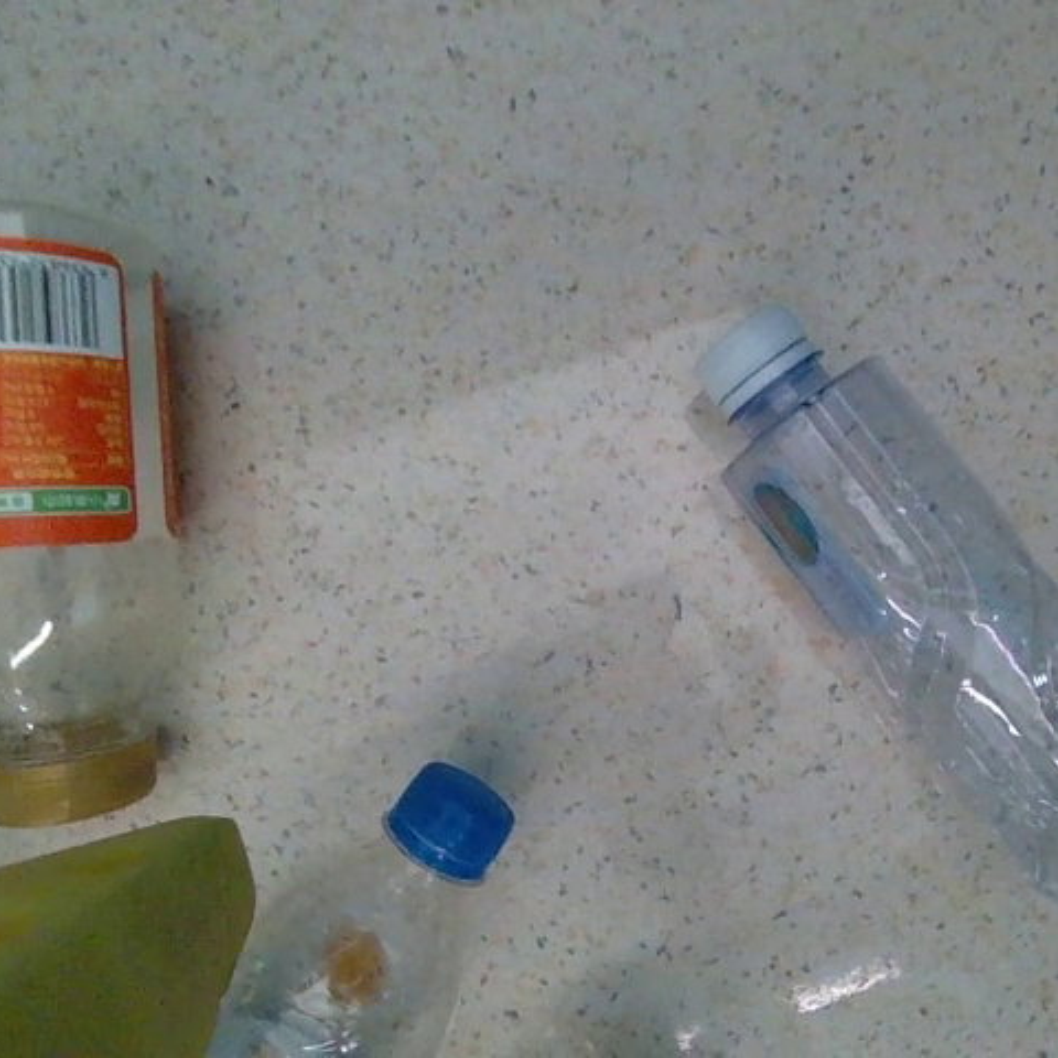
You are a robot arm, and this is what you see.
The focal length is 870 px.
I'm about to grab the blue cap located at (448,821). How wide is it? Around 2.9 centimetres
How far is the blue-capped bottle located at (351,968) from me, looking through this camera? Around 25.6 centimetres
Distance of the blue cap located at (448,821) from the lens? Around 21.8 centimetres
